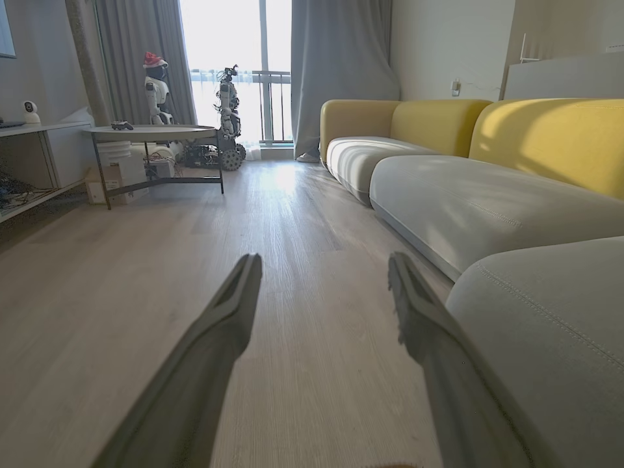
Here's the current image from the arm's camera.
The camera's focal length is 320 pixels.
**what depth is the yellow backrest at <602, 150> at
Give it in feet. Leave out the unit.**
3.4

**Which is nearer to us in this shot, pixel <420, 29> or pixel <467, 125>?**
pixel <467, 125>

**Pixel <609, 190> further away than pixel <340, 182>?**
No.

